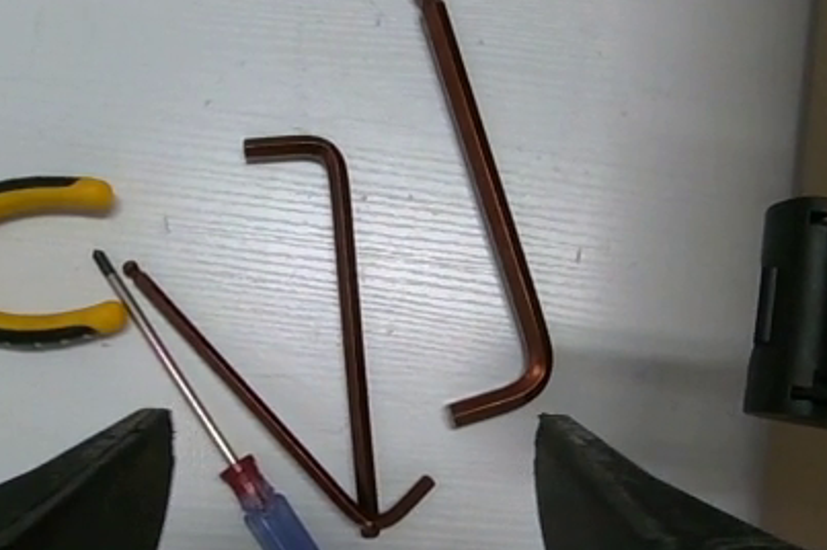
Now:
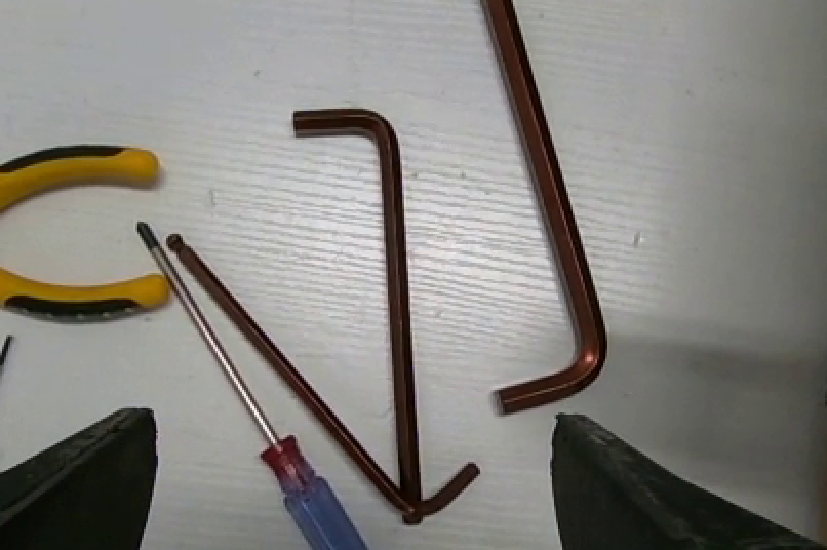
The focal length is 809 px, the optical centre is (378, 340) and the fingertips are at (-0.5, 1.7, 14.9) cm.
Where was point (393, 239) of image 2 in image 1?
[344, 260]
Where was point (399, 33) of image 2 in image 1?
[345, 61]
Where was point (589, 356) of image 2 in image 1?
[536, 368]
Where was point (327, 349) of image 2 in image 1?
[283, 369]
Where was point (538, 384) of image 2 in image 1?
[489, 397]
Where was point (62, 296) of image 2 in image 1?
[20, 325]
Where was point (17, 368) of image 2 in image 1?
out of view
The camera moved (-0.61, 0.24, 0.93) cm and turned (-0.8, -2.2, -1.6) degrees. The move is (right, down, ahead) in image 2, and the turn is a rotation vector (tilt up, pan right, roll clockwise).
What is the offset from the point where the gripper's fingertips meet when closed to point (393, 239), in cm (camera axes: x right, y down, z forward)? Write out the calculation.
Match in image 1: (344, 260)
Lens distortion: small
Without the rotation = (344, 260) rotated by (0.8, 2.2, 1.6) degrees = (377, 248)
Shift in x = 377 - 393 = -16 px
Pixels from centre = 377 - 378 = -1 px
Depth = (focal length * move right - pixels from centre * move ahead) / shift = (809 * (-0.61) - (-1) * 0.93) / (-16) = (-493.49 - (-0.93)) / (-16) = -492.56 / (-16) = 30.8 cm
Right of the camera = (x - centre x) * depth / focal length = (393 - 378) * 30.8 / 809 = 0.6 cm
Down from the camera = (y - centre y) * depth / focal length = (239 - 340) * 30.8 / 809 = -3.8 cm
From the fingertips = (right, down, depth) - fingertips = (0.6, -3.8, 30.8) - (-0.5, 1.7, 14.9) = (1.1, -5.5, 15.9) cm
Is that point where the fingertips would close? no
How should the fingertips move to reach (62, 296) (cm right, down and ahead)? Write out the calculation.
Match in image 1: (20, 325)
Lens distortion: small
Without the rotation = (20, 325) rotated by (0.8, 2.2, 1.6) degrees = (57, 305)
Shift in y = 305 - 296 = 9 px, too small to triangulate
Estimated depth ≈ 29.7 cm
Right of the camera = (x - centre x) * depth / focal length = (62 - 378) * 29.7 / 809 = -11.6 cm
Down from the camera = (y - centre y) * depth / focal length = (296 - 340) * 29.7 / 809 = -1.6 cm
From the fingertips = (right, down, depth) - fingertips = (-11.6, -1.6, 29.7) - (-0.5, 1.7, 14.9) = (-11.1, -3.3, 14.8) cm
Is that point where the fingertips would close? no
